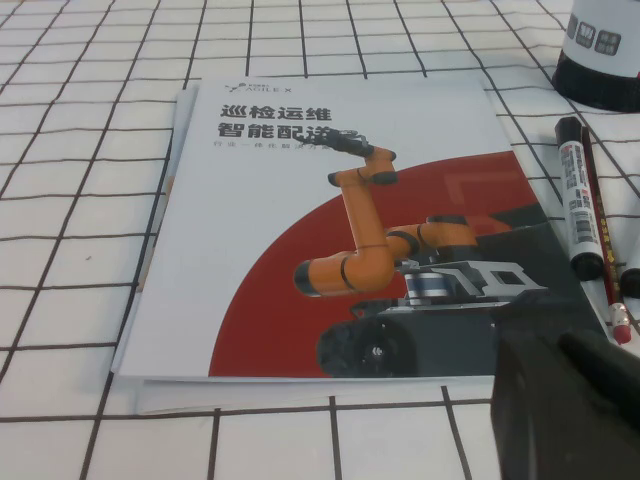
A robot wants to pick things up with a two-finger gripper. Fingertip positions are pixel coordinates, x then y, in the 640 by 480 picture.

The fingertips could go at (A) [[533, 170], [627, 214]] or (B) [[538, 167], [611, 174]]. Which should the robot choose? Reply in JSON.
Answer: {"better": "B", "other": "slips"}

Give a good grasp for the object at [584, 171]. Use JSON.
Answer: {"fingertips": [[524, 182], [634, 199]]}

